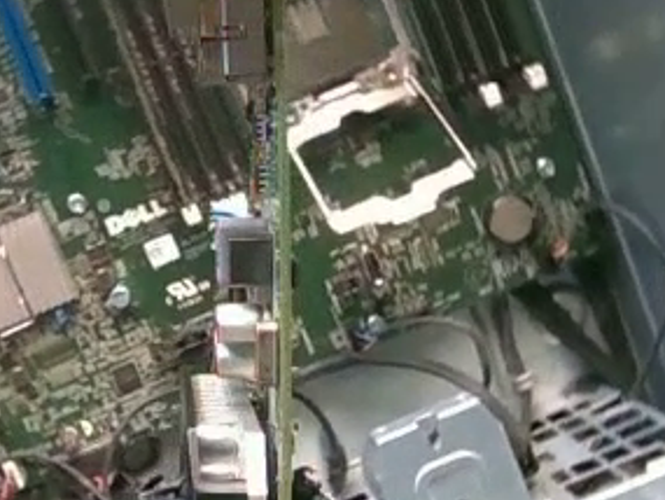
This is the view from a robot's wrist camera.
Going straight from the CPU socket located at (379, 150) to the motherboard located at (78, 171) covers 0.131 meters.
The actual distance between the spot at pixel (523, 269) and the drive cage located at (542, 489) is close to 0.098 meters.
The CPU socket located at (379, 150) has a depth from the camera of 0.408 meters.
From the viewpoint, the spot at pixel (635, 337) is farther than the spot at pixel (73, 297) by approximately 0.060 meters.
